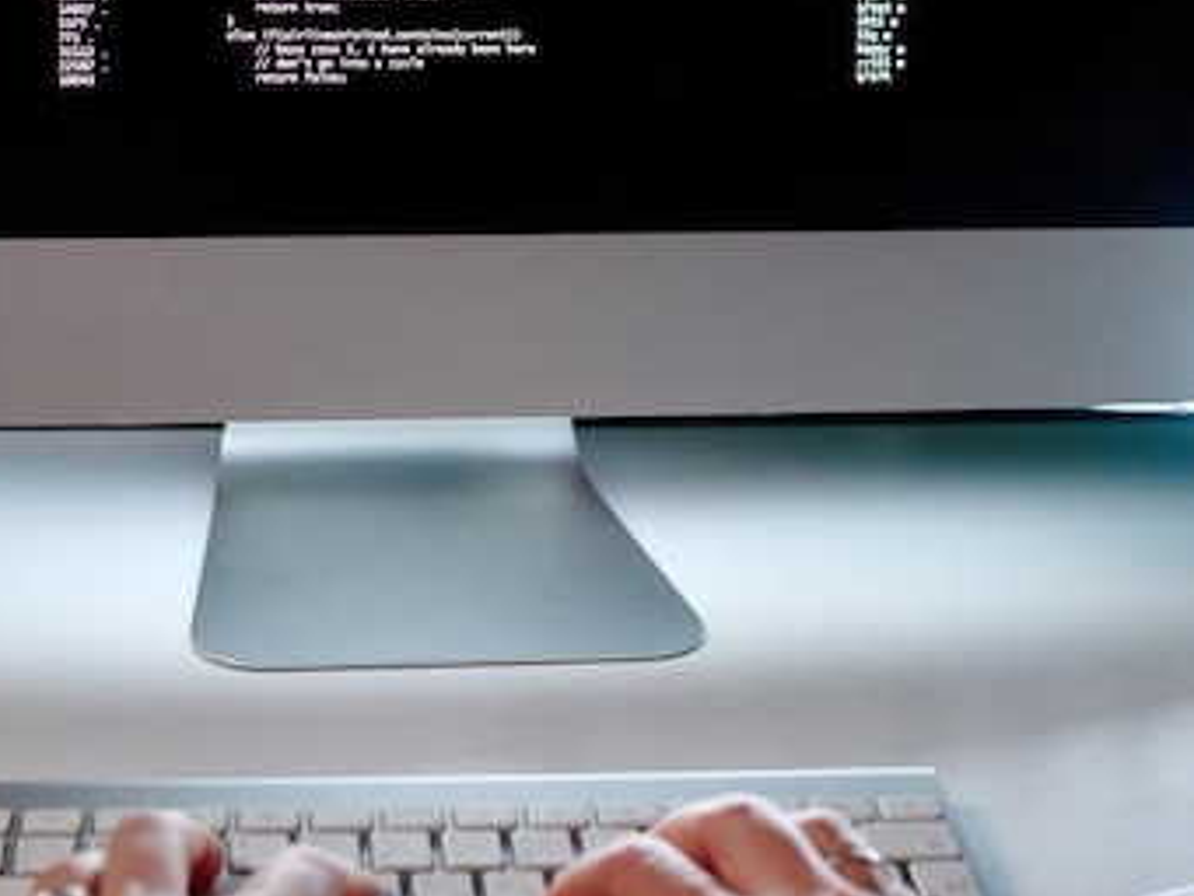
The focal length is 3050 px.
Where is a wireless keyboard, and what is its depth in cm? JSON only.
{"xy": [432, 883], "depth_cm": 77.9}
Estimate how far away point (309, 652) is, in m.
0.992
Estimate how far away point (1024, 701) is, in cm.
96.7
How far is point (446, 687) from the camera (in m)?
0.972
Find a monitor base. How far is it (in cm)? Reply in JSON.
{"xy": [421, 551], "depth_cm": 108.7}
